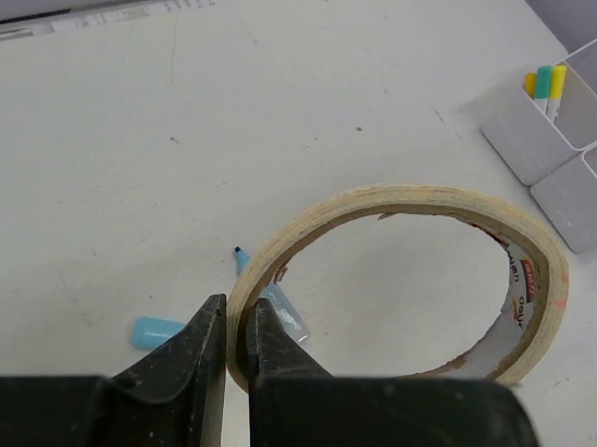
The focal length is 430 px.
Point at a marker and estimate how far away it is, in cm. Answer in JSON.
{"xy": [560, 70], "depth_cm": 42.2}
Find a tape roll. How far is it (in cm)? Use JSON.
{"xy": [517, 342], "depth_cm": 12.8}
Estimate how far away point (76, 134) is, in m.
0.41
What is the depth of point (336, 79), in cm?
50.1
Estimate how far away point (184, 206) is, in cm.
40.4
